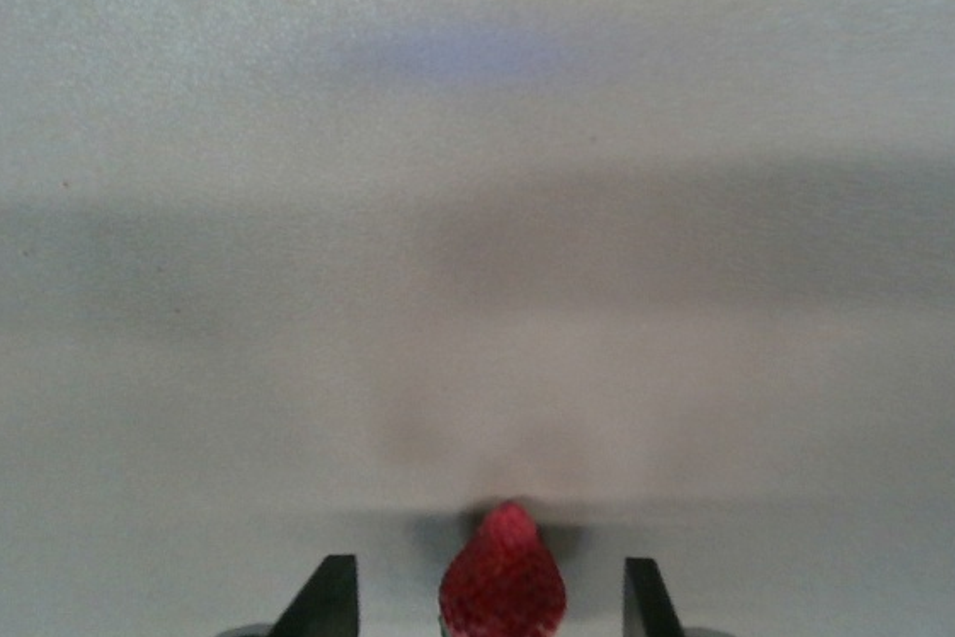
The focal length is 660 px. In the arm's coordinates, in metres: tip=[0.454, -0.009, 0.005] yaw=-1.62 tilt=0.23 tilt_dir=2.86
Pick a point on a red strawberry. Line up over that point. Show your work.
Red strawberry: pixel (503, 588)
Spot straight below the gripper: (495, 588)
Gap right in the picture ≈ 0.003 m
Gap up in the picture ≈ 0.005 m
Picture right, in the arm's axes = (cos(yaw), sin(yaw)) = (cos(-1.62), sin(-1.62)) = (-0.049, -0.999)
Picture up, in the arm's axes = (-sin(yaw), cos(yaw)) = (0.999, -0.049)
Move = gap right × picture right + gap up × picture up = 0.003 × (-0.049, -0.999) + 0.005 × (0.999, -0.049) = (0.005, -0.003) m
Target = tip + move = (0.454, -0.009) + (0.005, -0.003) = (0.459, -0.012) m
Length of the move = √(0.005² + (-0.003)²) = 0.006 m
Lined up before moving (within 0.02 m)? 0.006 < 0.02, so yes
